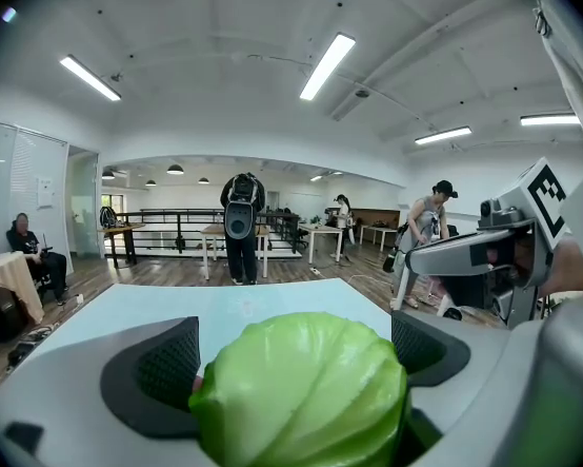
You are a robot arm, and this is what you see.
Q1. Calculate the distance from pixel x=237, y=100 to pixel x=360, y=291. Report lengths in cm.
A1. 421.4 centimeters

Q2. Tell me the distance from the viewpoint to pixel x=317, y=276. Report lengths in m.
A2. 2.656 meters

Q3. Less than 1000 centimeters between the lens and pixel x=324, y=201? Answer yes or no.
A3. yes

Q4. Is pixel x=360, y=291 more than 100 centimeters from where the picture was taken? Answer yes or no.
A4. yes

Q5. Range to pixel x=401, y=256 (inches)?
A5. 69.3 inches

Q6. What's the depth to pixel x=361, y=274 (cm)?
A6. 282.9 centimeters

